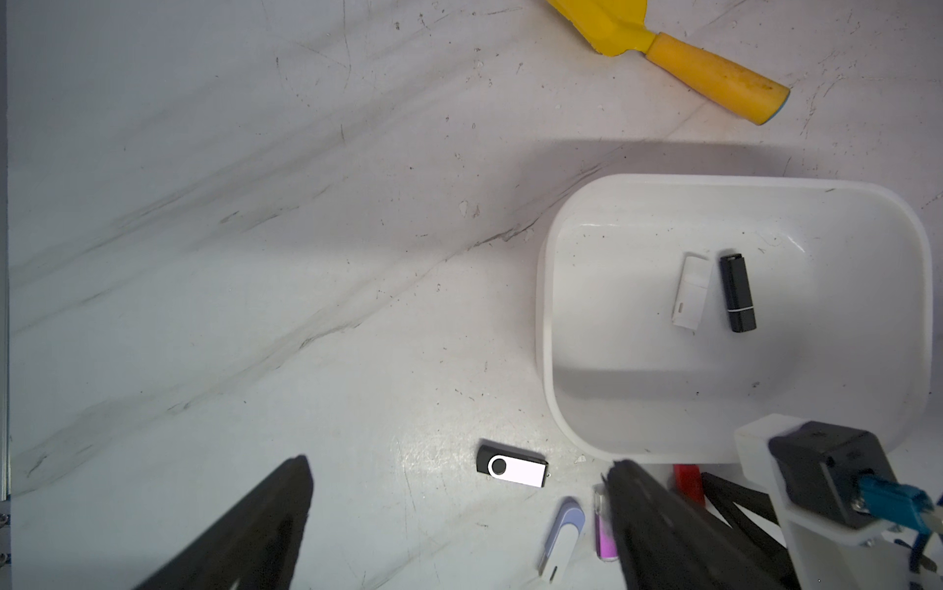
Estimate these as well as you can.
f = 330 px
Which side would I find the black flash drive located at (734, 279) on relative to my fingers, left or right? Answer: For the black flash drive located at (734, 279), it's right.
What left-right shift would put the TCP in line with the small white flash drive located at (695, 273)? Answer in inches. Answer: I'd say 7.2 inches right.
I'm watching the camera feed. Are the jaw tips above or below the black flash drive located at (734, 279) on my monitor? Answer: The jaw tips appear below the black flash drive located at (734, 279) in the photo.
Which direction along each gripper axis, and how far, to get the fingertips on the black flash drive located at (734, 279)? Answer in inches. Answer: The fingertips will meet the black flash drive located at (734, 279) after a gripper-frame move of 8.3 inches right, 0.8 inches down and 6.8 inches forward.
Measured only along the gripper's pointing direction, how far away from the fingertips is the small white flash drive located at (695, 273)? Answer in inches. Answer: Roughly 7.0 inches.
